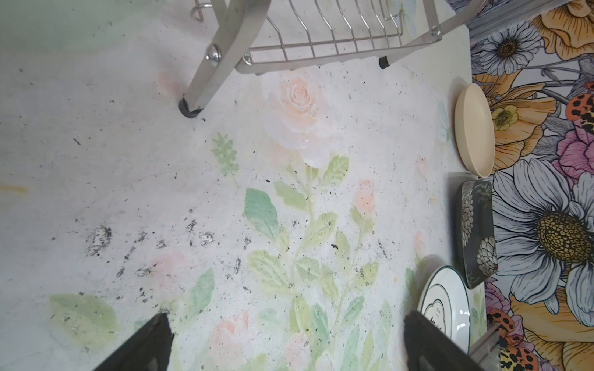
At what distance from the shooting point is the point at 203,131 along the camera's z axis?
0.204m

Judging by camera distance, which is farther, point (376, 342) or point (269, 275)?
point (376, 342)

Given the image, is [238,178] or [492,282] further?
[492,282]

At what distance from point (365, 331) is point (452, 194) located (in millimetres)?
344

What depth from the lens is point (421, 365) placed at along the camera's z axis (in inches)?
3.45

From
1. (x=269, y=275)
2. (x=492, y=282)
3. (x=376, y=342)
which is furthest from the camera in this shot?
(x=492, y=282)

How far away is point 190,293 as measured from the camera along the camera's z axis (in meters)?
0.189

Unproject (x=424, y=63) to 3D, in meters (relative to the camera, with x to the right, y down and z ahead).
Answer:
(0.241, -0.217, 0.478)

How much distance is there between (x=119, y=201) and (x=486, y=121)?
74.0 centimetres

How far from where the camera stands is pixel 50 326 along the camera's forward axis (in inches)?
5.49

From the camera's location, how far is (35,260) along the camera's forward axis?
13.8 centimetres

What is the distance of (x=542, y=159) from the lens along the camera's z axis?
0.600m

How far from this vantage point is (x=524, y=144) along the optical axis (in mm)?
624

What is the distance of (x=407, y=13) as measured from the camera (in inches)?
17.70

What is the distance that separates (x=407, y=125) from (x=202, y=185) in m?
0.352

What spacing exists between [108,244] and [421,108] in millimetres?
489

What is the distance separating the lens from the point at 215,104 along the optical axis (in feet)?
0.698

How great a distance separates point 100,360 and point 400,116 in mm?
440

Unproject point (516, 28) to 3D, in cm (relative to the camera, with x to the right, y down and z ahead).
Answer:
(55.5, -37.2, 64.8)

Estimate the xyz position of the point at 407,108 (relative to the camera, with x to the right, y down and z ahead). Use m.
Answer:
(0.186, -0.122, 0.425)

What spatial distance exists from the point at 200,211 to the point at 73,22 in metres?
0.142

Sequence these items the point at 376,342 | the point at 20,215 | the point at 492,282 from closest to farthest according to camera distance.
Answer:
the point at 20,215, the point at 376,342, the point at 492,282

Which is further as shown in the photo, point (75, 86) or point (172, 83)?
point (172, 83)
